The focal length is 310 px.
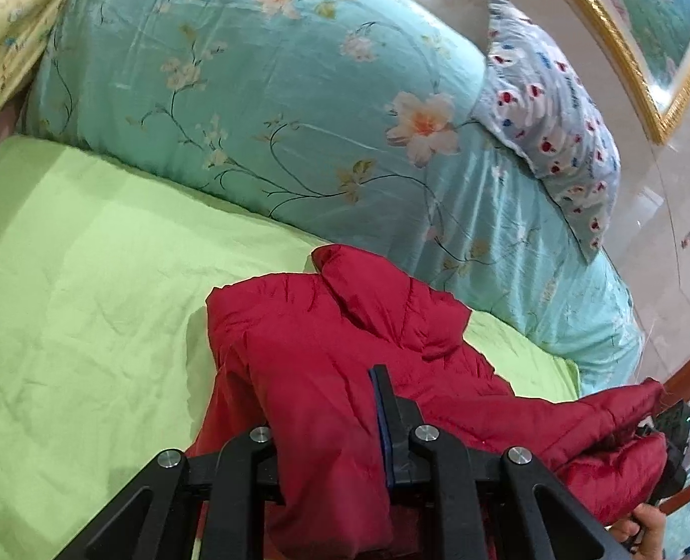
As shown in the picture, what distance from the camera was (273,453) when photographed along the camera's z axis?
0.251ft

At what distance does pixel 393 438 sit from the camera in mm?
79

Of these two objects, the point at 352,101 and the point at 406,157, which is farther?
the point at 406,157

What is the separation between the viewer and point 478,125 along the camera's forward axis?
1.163 ft

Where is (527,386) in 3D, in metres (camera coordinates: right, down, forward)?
(0.407, 0.231, 0.573)

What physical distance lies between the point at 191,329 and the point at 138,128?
0.275 meters

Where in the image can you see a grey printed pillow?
(553, 118)

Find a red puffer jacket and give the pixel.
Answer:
[338, 328]

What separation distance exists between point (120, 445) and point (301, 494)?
0.747 ft

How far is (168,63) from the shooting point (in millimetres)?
252

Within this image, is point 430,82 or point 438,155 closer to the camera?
point 430,82

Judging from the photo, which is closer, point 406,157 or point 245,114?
point 245,114

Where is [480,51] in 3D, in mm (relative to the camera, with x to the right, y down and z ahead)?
(208, -357, 347)

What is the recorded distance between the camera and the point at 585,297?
2.282 ft

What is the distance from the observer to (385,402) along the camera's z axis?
0.094 m

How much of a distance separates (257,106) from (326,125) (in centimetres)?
8.6

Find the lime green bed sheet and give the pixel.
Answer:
(82, 293)

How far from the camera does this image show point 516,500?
0.050m

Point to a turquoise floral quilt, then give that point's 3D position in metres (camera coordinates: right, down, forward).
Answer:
(258, 93), at (-0.099, -0.216, 0.299)

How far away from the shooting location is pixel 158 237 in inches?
12.26

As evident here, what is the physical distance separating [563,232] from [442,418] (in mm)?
621
